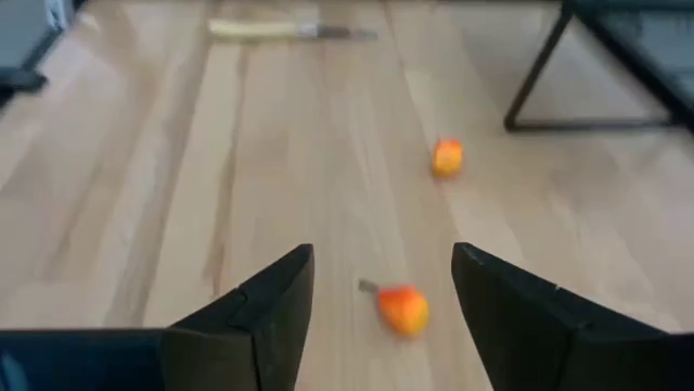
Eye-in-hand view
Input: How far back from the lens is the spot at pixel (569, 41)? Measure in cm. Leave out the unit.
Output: 49.5
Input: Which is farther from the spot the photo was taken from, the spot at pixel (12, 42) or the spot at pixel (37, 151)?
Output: spot at pixel (12, 42)
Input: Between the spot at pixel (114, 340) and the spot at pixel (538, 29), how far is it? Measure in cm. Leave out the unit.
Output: 62.3
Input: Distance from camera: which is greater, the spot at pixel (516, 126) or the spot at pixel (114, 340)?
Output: spot at pixel (516, 126)
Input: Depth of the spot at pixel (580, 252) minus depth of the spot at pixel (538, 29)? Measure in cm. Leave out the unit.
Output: -22.7
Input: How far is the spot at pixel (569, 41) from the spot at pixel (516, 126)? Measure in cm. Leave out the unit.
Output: 23.8
